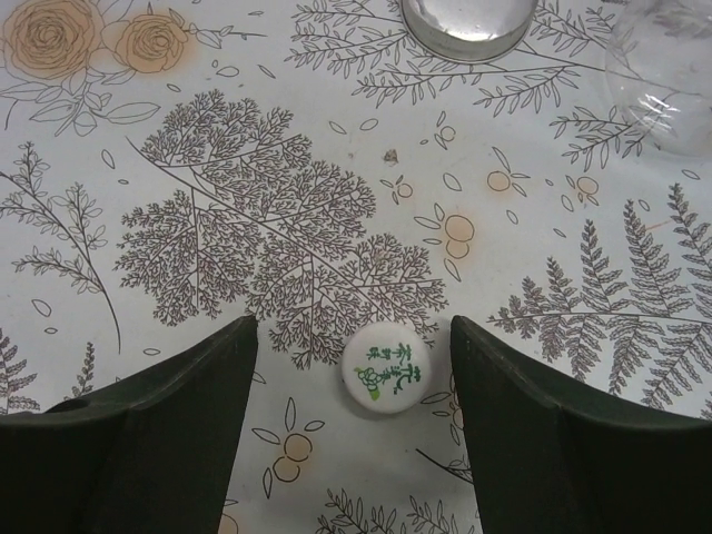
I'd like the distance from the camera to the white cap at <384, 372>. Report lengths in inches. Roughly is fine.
Roughly 6 inches
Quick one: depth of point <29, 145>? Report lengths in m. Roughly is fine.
Roughly 0.17 meters
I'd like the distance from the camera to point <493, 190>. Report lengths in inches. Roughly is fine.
Roughly 6 inches
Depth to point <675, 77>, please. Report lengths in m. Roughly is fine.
Roughly 0.17 meters
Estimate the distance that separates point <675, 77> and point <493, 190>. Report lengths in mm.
Roughly 89 millimeters
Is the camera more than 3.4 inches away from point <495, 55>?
Yes
